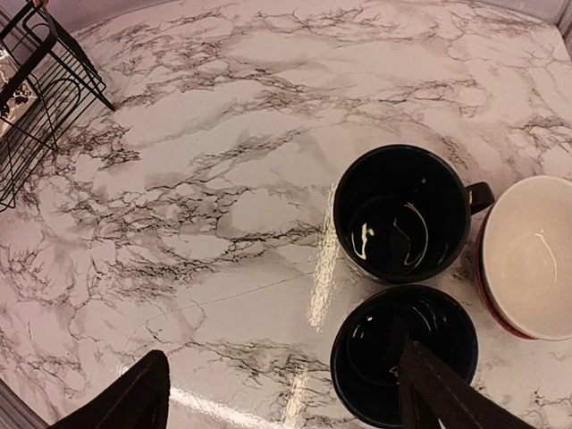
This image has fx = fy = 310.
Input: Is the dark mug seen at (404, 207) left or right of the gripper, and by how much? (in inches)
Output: right 4 in
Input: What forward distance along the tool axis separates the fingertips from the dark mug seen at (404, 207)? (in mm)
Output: 165 mm
